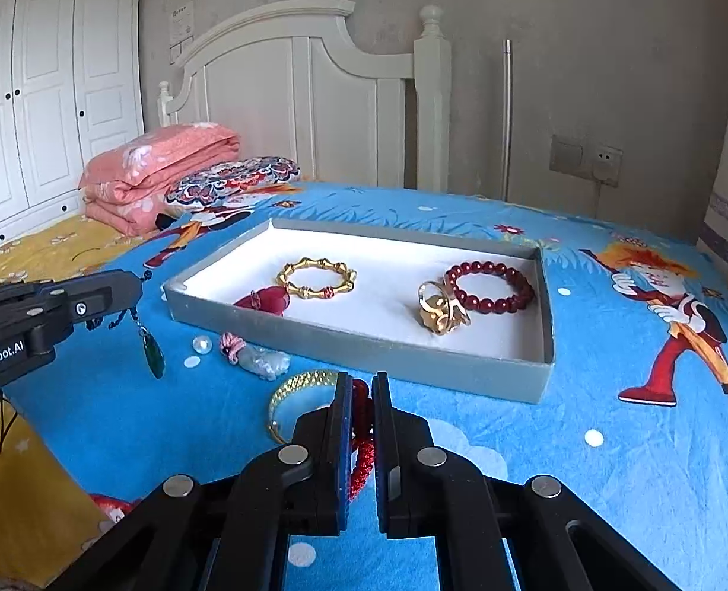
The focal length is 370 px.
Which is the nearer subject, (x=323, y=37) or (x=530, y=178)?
(x=530, y=178)

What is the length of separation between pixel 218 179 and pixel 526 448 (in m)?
0.864

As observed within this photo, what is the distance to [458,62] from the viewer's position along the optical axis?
75.7 cm

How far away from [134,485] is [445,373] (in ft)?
0.618

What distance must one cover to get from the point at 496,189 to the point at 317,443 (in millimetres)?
898

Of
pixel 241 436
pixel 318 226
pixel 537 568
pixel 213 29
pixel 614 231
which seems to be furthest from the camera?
pixel 213 29

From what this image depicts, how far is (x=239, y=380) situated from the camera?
22.5cm

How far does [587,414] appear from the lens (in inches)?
7.25

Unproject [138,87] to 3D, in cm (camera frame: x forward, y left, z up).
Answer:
(167.9, 139.5, 129.2)

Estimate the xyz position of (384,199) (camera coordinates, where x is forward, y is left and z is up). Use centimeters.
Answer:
(54.9, -3.2, 14.7)

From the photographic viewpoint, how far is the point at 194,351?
0.251 meters

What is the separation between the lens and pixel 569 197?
0.747m

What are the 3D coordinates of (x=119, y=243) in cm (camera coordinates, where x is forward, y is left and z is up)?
(95.9, 76.9, 16.3)

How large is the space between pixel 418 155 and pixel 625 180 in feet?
1.701

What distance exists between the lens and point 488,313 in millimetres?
274

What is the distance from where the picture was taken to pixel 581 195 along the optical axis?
0.728m

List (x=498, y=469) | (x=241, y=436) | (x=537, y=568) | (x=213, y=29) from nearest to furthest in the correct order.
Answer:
(x=537, y=568) < (x=498, y=469) < (x=241, y=436) < (x=213, y=29)

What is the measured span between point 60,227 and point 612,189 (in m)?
2.008

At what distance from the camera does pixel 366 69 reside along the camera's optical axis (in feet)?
2.803

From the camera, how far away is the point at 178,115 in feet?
4.851

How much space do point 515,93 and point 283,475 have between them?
0.909 metres

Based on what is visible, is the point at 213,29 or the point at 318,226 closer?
the point at 318,226

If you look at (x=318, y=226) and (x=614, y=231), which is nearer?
(x=318, y=226)
